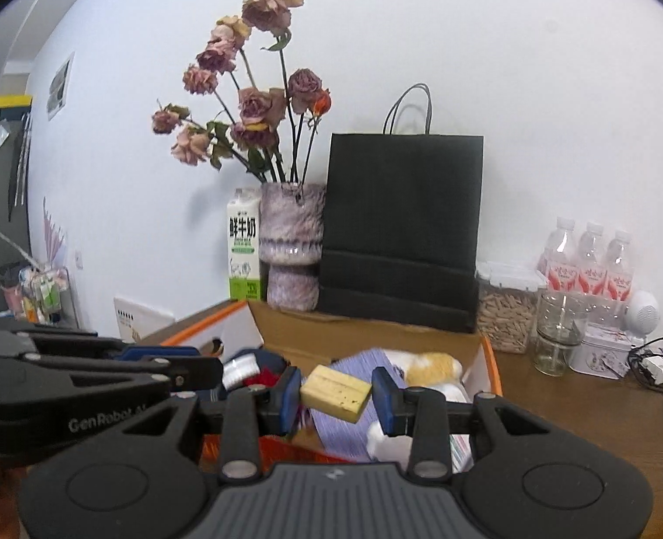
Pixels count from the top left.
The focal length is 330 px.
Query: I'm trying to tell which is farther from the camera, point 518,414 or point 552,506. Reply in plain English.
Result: Looks like point 518,414.
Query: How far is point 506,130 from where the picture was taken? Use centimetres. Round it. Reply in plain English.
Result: I'd estimate 48 cm.
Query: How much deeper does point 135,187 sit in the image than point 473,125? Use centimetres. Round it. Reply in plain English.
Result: I'd say 43 cm.
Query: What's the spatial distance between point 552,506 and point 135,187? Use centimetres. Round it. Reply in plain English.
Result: Looks like 118 cm.
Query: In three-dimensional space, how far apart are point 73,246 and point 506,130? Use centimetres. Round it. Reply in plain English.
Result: Around 178 cm.
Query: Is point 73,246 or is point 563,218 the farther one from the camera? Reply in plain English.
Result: point 73,246
